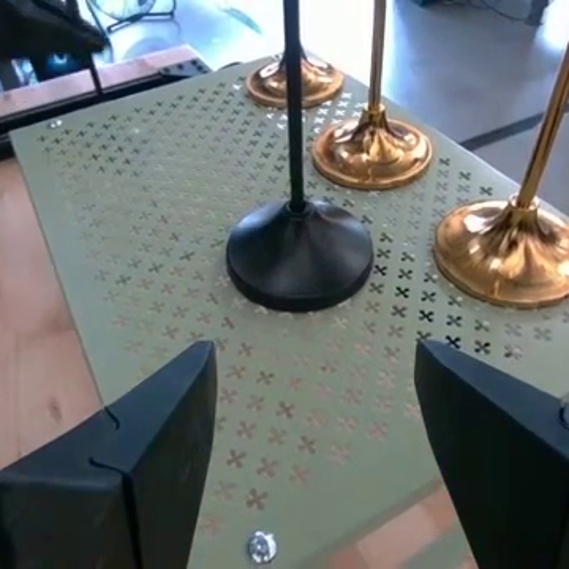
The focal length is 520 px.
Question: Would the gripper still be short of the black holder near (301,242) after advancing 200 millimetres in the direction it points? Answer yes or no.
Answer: no

